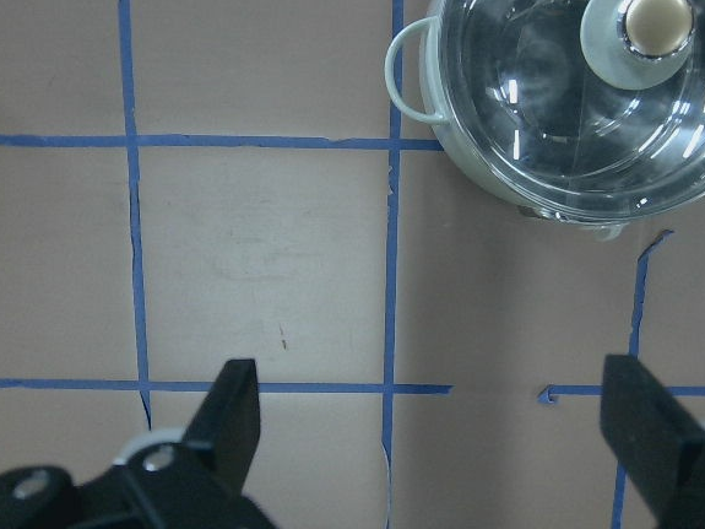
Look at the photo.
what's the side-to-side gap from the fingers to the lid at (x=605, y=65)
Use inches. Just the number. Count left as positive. -4.5
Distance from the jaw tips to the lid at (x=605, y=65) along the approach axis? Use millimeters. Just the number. 215
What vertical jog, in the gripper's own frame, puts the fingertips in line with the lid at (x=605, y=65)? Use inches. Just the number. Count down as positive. -3.9
